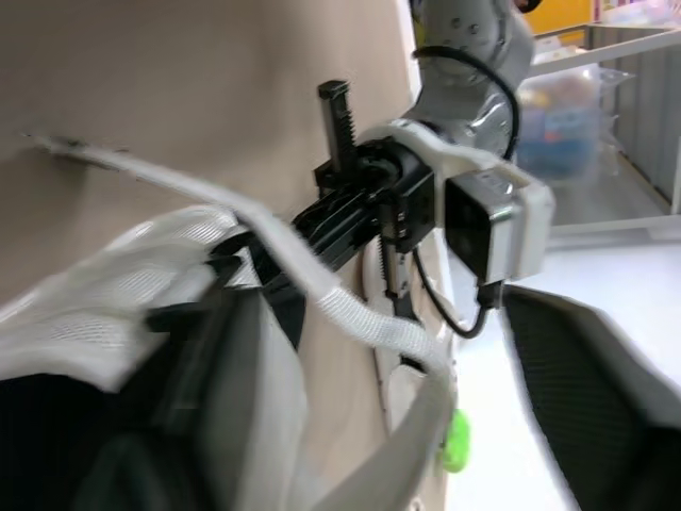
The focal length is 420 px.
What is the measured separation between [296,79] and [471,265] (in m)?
0.15

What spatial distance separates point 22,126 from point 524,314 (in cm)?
12.7

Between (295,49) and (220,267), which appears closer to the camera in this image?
(220,267)

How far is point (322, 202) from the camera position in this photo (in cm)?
19.0

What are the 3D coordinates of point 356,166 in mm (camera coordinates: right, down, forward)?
(7, -43, 197)

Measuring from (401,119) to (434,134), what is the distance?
3.3 centimetres

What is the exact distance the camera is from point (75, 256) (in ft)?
0.38

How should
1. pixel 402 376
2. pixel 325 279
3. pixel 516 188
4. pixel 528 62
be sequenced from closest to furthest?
pixel 325 279 < pixel 516 188 < pixel 528 62 < pixel 402 376

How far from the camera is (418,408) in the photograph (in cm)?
10.4

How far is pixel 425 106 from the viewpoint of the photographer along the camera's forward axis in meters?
0.24

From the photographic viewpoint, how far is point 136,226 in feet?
0.44

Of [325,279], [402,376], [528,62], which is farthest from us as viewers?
[402,376]

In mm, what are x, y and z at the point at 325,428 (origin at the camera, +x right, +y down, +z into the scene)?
(-12, 115, 281)

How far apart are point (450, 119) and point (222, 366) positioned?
0.673 ft

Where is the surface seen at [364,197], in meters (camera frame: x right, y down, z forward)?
(0.010, -0.027, 0.192)

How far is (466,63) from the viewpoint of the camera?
226 millimetres

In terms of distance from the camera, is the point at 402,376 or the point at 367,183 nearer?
the point at 367,183

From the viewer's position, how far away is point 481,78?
22.7 cm

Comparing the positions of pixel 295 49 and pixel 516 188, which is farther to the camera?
pixel 295 49

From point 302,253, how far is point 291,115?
16.1 centimetres

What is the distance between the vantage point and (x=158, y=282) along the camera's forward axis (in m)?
0.11

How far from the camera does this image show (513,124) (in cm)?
23.7
